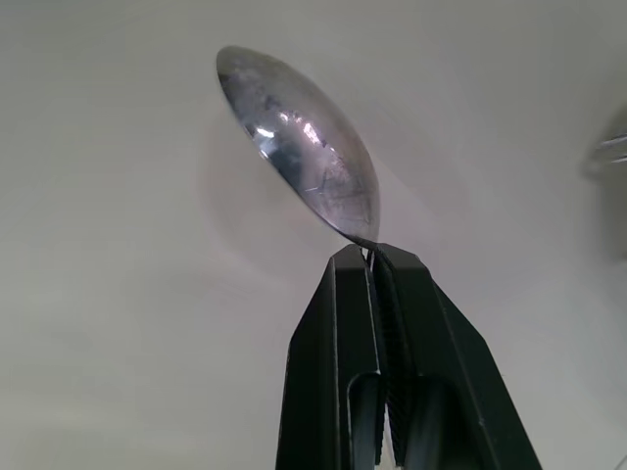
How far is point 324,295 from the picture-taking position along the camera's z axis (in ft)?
0.24

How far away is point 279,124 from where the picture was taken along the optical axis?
0.09 m

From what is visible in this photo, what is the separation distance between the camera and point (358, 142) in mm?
101

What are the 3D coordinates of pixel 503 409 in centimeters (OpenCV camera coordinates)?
(2.9, 2.7, 5.8)

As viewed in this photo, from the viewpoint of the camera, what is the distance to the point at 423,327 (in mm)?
65

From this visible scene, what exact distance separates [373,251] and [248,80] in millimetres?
51

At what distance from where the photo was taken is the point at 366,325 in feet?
0.22

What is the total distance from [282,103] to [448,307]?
0.06 m

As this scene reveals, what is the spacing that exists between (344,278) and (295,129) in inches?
1.56

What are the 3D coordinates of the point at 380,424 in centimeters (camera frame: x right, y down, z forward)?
(1.2, 3.2, 6.5)

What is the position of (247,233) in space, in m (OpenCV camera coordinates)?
(-0.018, 0.000, 0.111)

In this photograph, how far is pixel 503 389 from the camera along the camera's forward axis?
0.200 feet

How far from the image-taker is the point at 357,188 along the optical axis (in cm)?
9.9

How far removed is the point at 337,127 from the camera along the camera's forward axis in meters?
0.10

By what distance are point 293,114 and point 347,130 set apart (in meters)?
0.01

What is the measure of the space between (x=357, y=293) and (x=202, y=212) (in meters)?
0.06

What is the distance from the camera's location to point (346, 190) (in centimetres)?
9.8

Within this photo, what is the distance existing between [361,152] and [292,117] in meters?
0.02
